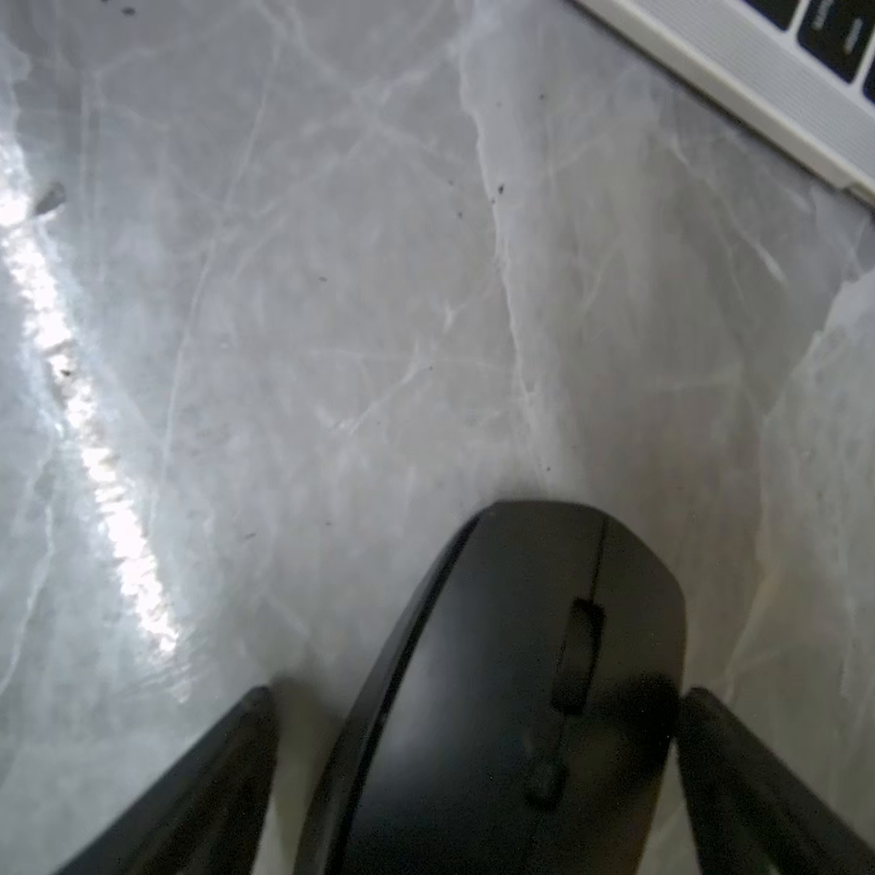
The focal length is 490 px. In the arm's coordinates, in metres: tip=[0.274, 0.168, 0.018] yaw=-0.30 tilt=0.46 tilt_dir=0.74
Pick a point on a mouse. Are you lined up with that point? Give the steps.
Mouse: at (498, 760)
Spot straight below the gripper: (475, 716)
Offset right in the image ≈ -0.001 m
Offset up in the image ≈ 0.002 m
Image right, in the arm's axes = (cos(yaw), sin(yaw)) = (cos(-0.30), sin(-0.30)) = (0.955, -0.296)
Image up, in the arm's axes = (-sin(yaw), cos(yaw)) = (0.296, 0.955)
Move = offset right × image right + offset up × image up = -0.001 × (0.955, -0.296) + 0.002 × (0.296, 0.955) = (0.000, 0.002) m
Goal = tip + move = (0.274, 0.168) + (0.000, 0.002) = (0.274, 0.170) m
Distance to move = √(0.000² + 0.002²) = 0.002 m
Lined up (within 0.02 m)? 0.002 < 0.02, so yes
